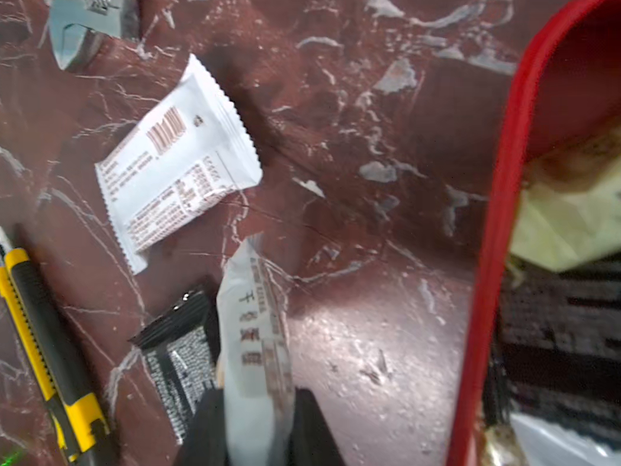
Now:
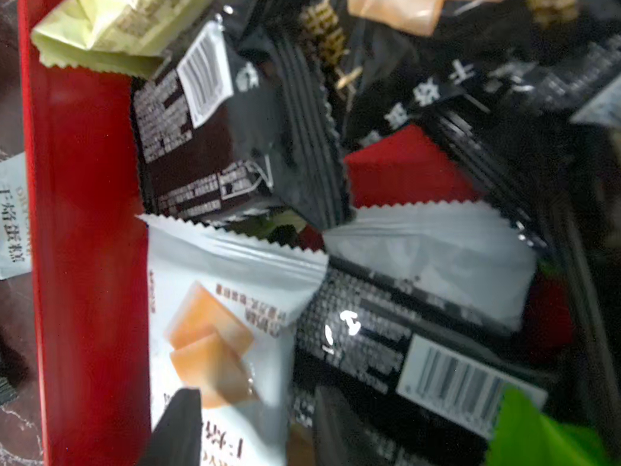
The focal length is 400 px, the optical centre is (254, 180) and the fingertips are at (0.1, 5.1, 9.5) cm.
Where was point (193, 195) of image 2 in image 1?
[613, 418]
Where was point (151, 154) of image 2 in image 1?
[519, 337]
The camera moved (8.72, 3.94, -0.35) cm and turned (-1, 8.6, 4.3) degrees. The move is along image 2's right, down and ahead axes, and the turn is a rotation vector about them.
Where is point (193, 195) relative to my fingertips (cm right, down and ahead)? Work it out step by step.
Same point in image 1: (613, 418)
Lens distortion: small
Corrected for the turn = (613, 418) rotated by (1, -8.6, -4.3) degrees = (528, 361)
Shift in x = 528 − 193 = 335 px
Pixels from centre = 528 − 254 = 274 px
Depth = (focal length × move right − pixels from centre × move ahead) ÷ shift = (400 × 8.72 − 274 × (-0.35)) ÷ 335 = (3488 − (-95.9)) ÷ 335 = 3583.9 ÷ 335 = 10.7 cm
Right of the camera = (x − centre x) × depth ÷ focal length = (193 − 254) × 10.7 ÷ 400 = -1.6 cm
Down from the camera = (y − centre y) × depth ÷ focal length = (195 − 180) × 10.7 ÷ 400 = 0.4 cm
From the fingertips = (right, down, depth) − fingertips = (-1.6, 0.4, 10.7) − (0.1, 5.1, 9.5) = (-1.7, -4.7, 1.2) cm
Between the fingers? no
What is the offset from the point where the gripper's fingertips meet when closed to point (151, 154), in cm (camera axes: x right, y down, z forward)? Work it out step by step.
Same point in image 1: (519, 337)
Lens distortion: small
Corrected for the turn = (519, 337) rotated by (1, -8.6, -4.3) degrees = (448, 300)
Shift in x = 448 − 151 = 297 px
Pixels from centre = 448 − 254 = 194 px
Depth = (focal length × move right − pixels from centre × move ahead) ÷ shift = (400 × 8.72 − 194 × (-0.35)) ÷ 297 = (3488 − (-67.9)) ÷ 297 = 3555.9 ÷ 297 = 12.0 cm
Right of the camera = (x − centre x) × depth ÷ focal length = (151 − 254) × 12.0 ÷ 400 = -3.1 cm
Down from the camera = (y − centre y) × depth ÷ focal length = (154 − 180) × 12.0 ÷ 400 = -0.8 cm
From the fingertips = (right, down, depth) − fingertips = (-3.1, -0.8, 12.0) − (0.1, 5.1, 9.5) = (-3.2, -5.9, 2.5) cm
Between the fingers? no
